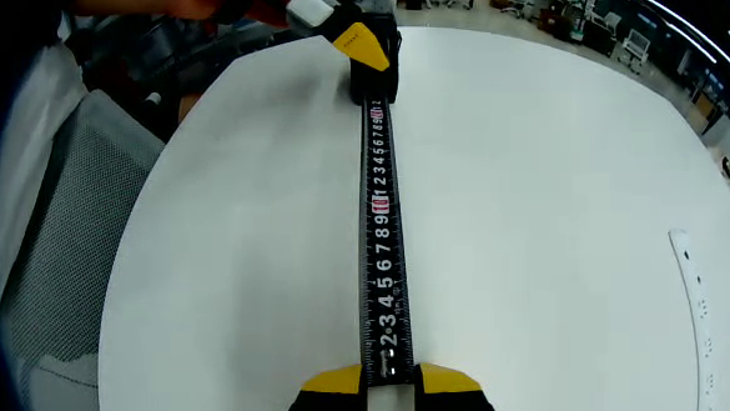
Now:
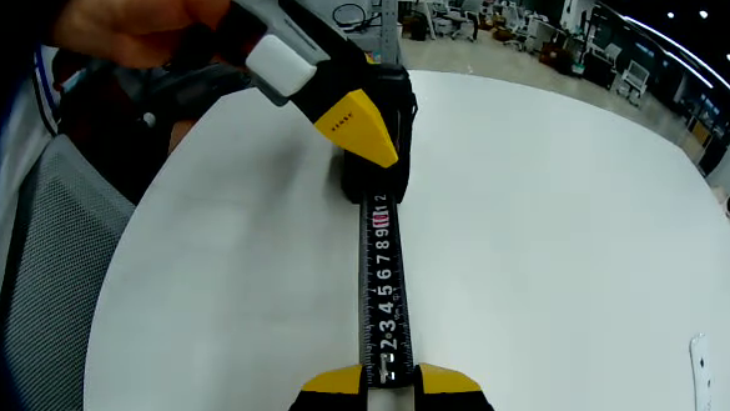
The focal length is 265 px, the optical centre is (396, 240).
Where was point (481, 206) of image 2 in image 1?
[456, 107]
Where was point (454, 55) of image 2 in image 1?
[451, 22]
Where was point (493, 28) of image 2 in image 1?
out of view
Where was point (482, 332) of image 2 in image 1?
[458, 177]
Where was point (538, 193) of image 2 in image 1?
[505, 101]
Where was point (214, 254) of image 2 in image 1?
[247, 150]
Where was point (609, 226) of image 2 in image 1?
[572, 129]
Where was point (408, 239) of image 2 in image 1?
[400, 124]
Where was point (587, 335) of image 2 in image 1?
[552, 192]
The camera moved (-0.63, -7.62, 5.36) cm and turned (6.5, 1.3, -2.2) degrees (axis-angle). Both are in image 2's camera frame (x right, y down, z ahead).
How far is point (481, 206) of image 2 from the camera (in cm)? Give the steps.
Match in image 1: (456, 107)
Lens distortion: too large to triangulate
Estimated depth ~ 19.4 cm
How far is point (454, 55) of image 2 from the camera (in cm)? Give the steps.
Match in image 1: (451, 22)
Lens distortion: too large to triangulate
Estimated depth ~ 273.5 cm
